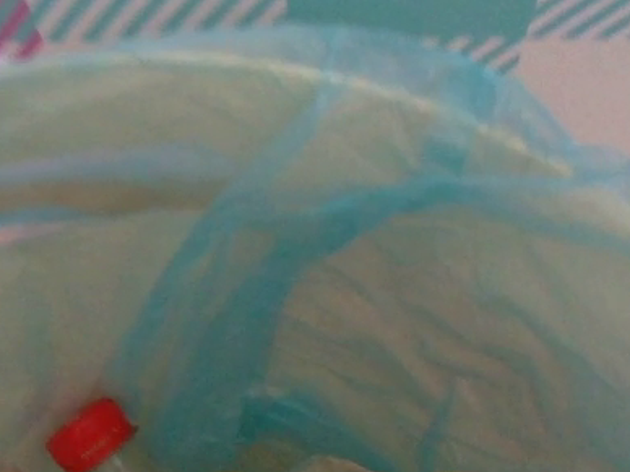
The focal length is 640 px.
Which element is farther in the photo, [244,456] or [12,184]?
[244,456]

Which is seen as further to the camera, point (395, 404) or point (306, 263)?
point (395, 404)

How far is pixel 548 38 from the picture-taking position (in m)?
0.236

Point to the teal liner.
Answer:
(505,302)

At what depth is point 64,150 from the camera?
0.548 feet

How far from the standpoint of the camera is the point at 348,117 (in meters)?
0.150

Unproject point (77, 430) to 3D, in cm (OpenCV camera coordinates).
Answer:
(-8.3, 6.9, 22.2)

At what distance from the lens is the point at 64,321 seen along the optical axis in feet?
0.690

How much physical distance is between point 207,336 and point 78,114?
95 mm

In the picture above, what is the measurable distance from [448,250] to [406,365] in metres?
0.054

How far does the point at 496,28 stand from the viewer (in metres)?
0.232

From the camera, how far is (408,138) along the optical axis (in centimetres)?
14.6

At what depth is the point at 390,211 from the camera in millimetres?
164

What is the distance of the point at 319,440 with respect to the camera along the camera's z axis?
246mm

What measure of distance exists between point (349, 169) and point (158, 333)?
0.336 feet

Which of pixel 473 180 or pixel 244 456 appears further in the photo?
pixel 244 456

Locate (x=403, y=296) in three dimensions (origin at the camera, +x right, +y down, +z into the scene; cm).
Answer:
(2.6, 1.8, 18.4)

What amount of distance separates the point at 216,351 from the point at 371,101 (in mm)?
121
